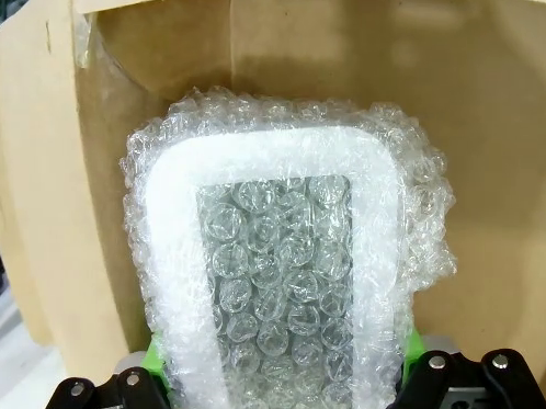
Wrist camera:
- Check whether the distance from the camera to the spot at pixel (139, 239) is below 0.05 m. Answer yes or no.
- no
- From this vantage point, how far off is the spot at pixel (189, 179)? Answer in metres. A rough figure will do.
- 0.09 m
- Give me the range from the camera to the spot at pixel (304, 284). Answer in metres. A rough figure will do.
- 0.10 m
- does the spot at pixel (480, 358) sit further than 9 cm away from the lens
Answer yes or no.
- yes
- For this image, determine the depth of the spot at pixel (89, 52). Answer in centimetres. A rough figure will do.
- 9 cm
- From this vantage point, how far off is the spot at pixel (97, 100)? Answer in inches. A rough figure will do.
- 4 in
